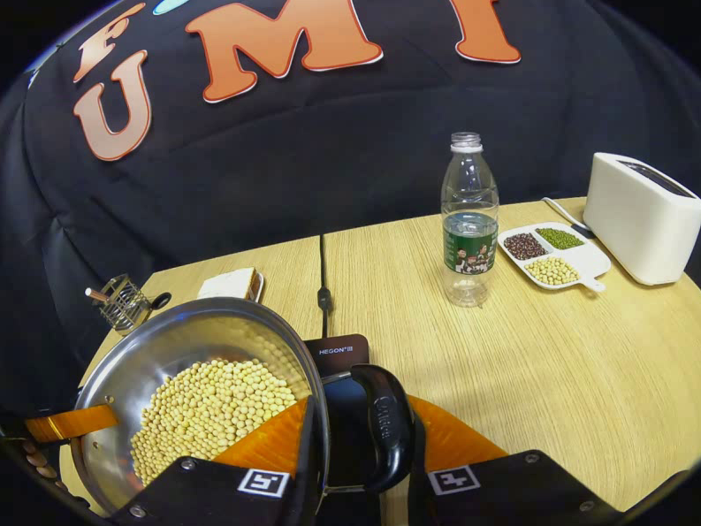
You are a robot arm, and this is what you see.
Compared with the table located at column 583, row 366, pixel column 285, row 210 is farther from the lens by 35.3 centimetres.
Compared with pixel column 170, row 447, pixel column 537, row 199 is farther from the lens by 39.2 centimetres.
The estimated distance from the cooktop located at column 339, row 353 to the table located at column 583, row 366 is 25.7 centimetres.
Going straight from pixel column 159, row 416 to pixel column 285, row 210 covers 46.6 centimetres.
Looking through the camera, the cooktop located at column 339, row 353 is about 23.7 centimetres away.
The camera depth at pixel column 468, row 355 is 26.0 centimetres.
When pixel column 321, row 414 and pixel column 516, row 439 are compared by distance to the camera, the closer is pixel column 321, row 414.
Between pixel column 537, row 199 and pixel column 468, row 355, the distance is 51.4 centimetres.
